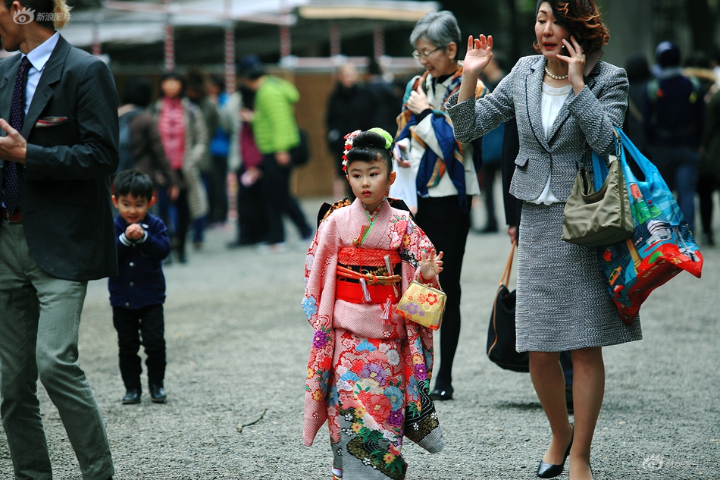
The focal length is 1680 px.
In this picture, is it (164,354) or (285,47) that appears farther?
(285,47)

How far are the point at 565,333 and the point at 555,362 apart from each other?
38cm

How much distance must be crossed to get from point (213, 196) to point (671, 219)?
66.3ft

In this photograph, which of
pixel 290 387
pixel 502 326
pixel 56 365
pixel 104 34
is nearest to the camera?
pixel 56 365

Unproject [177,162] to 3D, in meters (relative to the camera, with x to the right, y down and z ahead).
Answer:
(-2.21, -0.94, 20.44)

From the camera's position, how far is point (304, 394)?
1035 centimetres

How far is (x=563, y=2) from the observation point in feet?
22.7

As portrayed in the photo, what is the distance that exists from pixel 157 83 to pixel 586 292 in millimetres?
23740

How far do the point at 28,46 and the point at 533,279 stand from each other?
7.79 feet

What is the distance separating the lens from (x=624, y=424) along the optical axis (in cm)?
901

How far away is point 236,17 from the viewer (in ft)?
95.5

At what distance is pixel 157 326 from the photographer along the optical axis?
10008mm

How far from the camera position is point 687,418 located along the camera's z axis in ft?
30.0

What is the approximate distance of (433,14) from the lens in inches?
389

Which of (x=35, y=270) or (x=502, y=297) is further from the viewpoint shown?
(x=502, y=297)

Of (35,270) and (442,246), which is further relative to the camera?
(442,246)

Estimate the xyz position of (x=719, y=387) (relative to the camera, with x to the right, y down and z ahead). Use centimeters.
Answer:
(220, 90, 1028)

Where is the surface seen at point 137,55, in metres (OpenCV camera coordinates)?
(-4.99, -4.13, 37.72)

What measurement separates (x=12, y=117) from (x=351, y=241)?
151cm

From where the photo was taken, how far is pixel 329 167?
34906 mm

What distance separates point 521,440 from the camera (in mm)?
8531

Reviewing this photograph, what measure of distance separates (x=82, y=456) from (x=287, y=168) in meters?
15.3

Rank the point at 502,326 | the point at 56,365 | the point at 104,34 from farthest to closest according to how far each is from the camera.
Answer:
the point at 104,34 > the point at 502,326 > the point at 56,365
